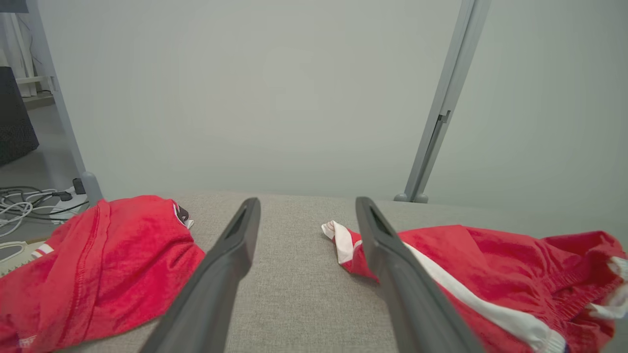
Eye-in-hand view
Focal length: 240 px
Is point (492,296) further away from the camera than point (380,245)?
[A] No
[B] Yes

[B] Yes

Looking at this photo, is point (352,174) or point (427,96) farther from where the picture was taken?
[A] point (427,96)
[B] point (352,174)

[B] point (352,174)

What's the range from the camera to point (148,151)?
[A] 0.674 m
[B] 1.002 m

[A] 0.674 m

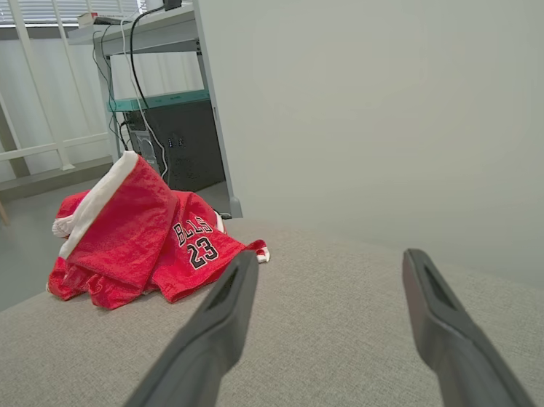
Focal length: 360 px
Is point (87,98) further away from the camera than point (195,153)?
[A] Yes
[B] No

[A] Yes

Looking at this photo, is point (163,231) or point (469,371) farther from where the picture was taken?
[A] point (469,371)
[B] point (163,231)

[B] point (163,231)

What's the range from the camera to point (215,65)?
[A] 0.464 m
[B] 1.012 m

[B] 1.012 m

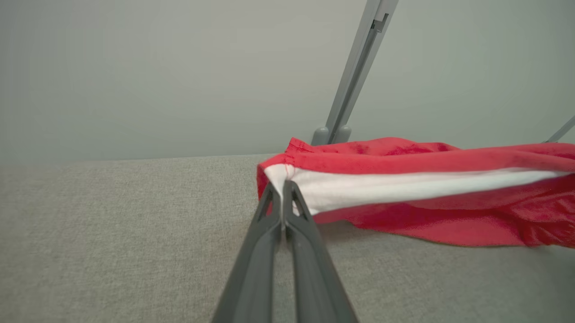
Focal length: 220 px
Is point (194,282) further away from the camera than point (446,274)?
[A] Yes
[B] No

[B] No

Looking at this photo, is point (248,198) or point (74,12) farther from where the picture was taken?
[A] point (74,12)
[B] point (248,198)

[A] point (74,12)

What's the range from the camera to point (158,211)?
[A] 0.117 m
[B] 0.169 m
[C] 0.081 m
[D] 0.056 m

[B] 0.169 m

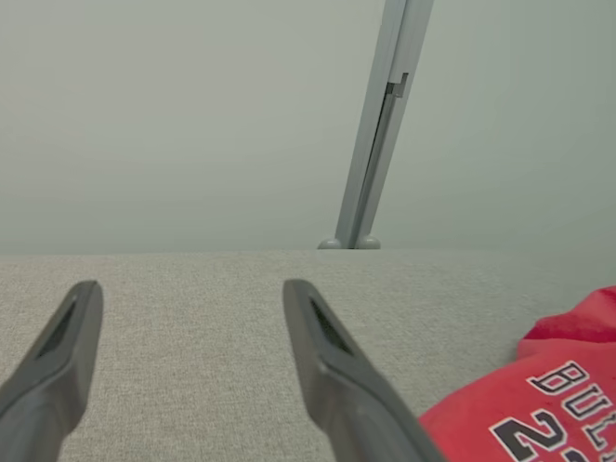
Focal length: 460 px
Is point (600,19) further away from the camera than point (41,298)?
[A] No
[B] Yes

[B] Yes

Looking at this photo, is point (514,131) or point (81,85) farther from where the picture was taken?
[A] point (81,85)
[B] point (514,131)

[B] point (514,131)

What's the range from the camera to point (394,428)?
[A] 0.070 m
[B] 0.045 m

[A] 0.070 m

